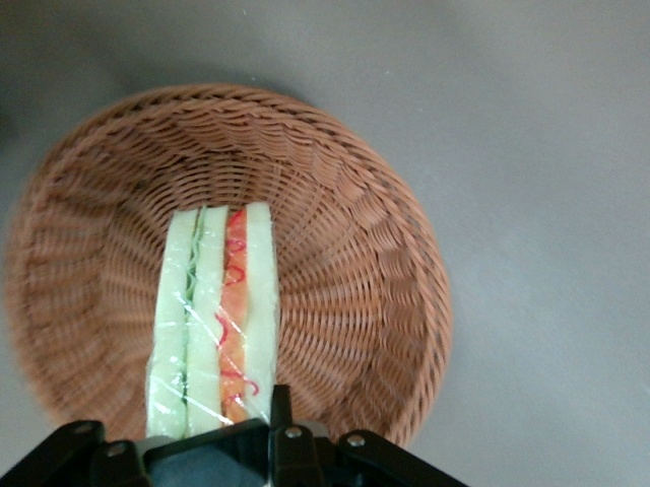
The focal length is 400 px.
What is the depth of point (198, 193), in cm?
27.2
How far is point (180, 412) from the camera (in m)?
0.139
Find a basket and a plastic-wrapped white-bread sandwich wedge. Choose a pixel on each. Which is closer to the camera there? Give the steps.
Basket: at (367, 314), depth ≈ 28.0 cm
Plastic-wrapped white-bread sandwich wedge: at (210, 379), depth ≈ 14.3 cm
Compare the depths: 14.3 < 28.0
Answer: plastic-wrapped white-bread sandwich wedge
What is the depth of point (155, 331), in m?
0.151
